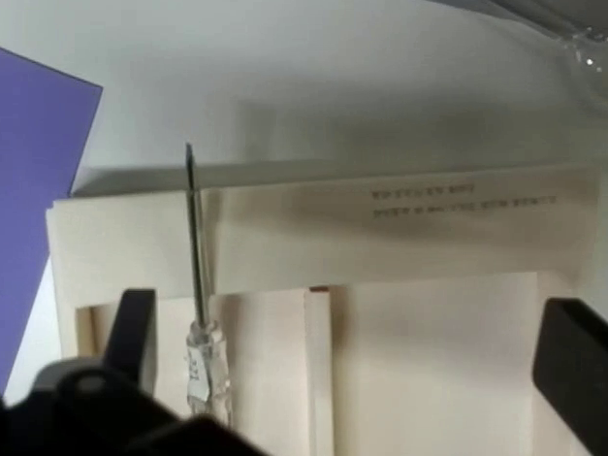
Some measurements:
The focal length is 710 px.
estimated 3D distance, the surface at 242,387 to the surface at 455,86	13.7 centimeters
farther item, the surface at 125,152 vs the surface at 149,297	the surface at 125,152
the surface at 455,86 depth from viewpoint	27.0 centimeters
